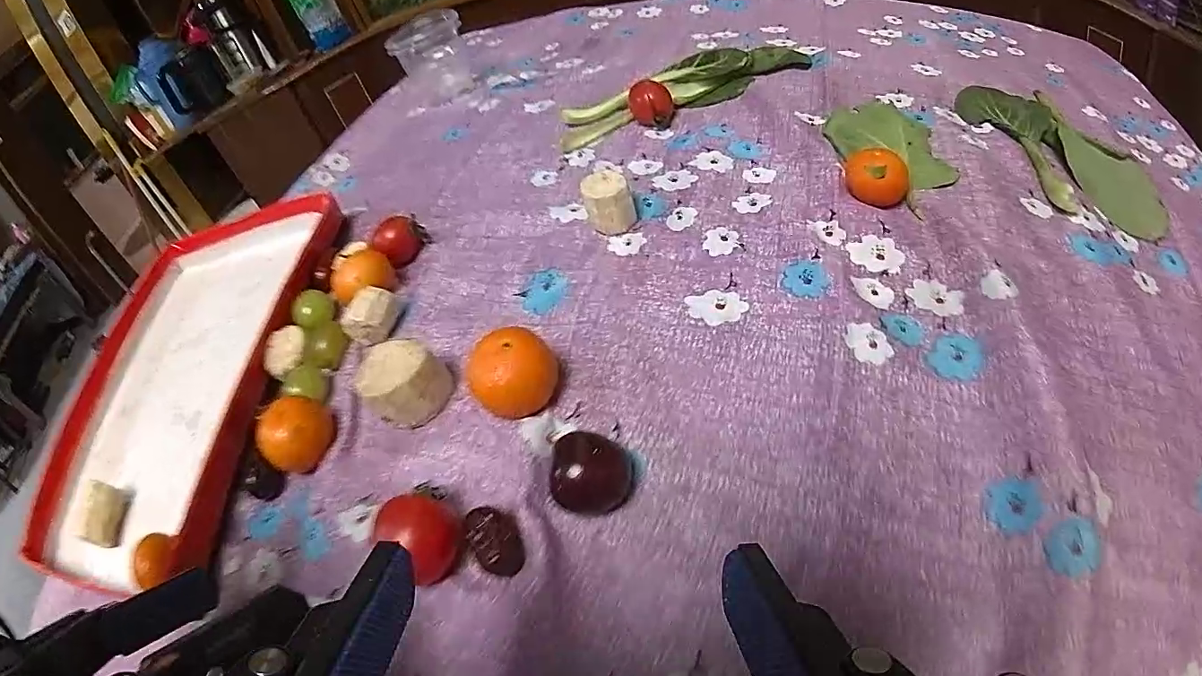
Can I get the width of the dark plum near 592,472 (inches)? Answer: 1.1
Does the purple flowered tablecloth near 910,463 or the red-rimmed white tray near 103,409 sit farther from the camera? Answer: red-rimmed white tray
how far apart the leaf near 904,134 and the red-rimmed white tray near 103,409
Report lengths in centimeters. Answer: 58.8
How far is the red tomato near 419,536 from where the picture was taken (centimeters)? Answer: 17.8
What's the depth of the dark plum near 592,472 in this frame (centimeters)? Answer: 17.9
